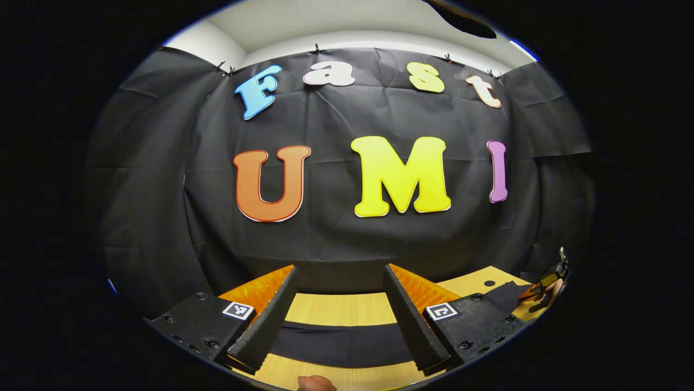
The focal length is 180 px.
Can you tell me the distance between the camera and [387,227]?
53.5 cm

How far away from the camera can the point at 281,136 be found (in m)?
0.513

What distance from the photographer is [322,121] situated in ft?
1.689

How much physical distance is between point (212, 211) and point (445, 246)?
2.914ft

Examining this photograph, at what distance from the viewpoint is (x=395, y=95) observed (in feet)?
1.674

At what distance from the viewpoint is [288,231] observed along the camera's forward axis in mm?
530

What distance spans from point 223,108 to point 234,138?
0.200 metres

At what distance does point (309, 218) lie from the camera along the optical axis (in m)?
0.528

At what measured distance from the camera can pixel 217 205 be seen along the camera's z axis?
51.6 cm

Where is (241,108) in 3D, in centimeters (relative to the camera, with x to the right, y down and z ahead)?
(-40.4, -38.9, 49.9)

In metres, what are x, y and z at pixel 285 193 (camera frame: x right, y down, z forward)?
(-0.188, -0.014, 0.521)

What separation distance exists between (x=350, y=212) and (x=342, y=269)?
0.225 meters

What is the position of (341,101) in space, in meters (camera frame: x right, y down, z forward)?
(-0.012, -0.369, 0.508)

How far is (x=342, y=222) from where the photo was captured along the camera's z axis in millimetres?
531

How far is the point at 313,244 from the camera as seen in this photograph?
0.534m

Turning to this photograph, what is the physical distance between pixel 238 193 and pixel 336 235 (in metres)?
0.370

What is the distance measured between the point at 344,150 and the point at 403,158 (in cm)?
19.1

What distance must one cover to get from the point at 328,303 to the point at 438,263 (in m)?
0.442
